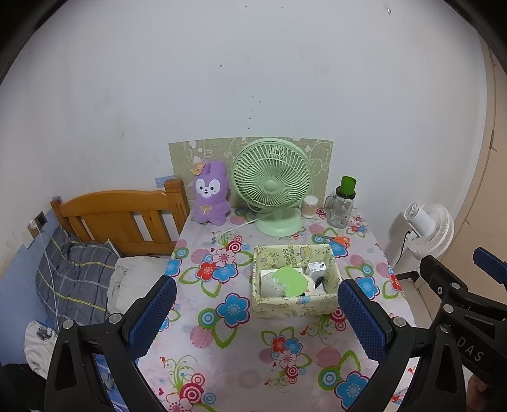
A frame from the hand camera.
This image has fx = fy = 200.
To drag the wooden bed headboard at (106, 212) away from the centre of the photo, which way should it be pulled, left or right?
left
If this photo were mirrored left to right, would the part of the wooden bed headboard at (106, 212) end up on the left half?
no
